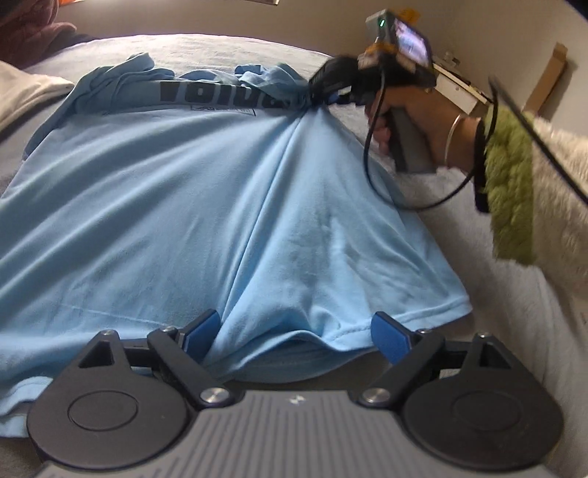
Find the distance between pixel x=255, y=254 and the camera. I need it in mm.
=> Approx. 174 millimetres
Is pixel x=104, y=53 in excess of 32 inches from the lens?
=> Nope
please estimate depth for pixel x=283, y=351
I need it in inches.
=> Approx. 5.5 inches
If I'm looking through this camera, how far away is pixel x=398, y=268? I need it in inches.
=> Approx. 8.0 inches
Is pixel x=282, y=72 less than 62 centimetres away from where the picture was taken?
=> Yep
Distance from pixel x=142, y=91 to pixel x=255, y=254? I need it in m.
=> Approx. 0.238 metres
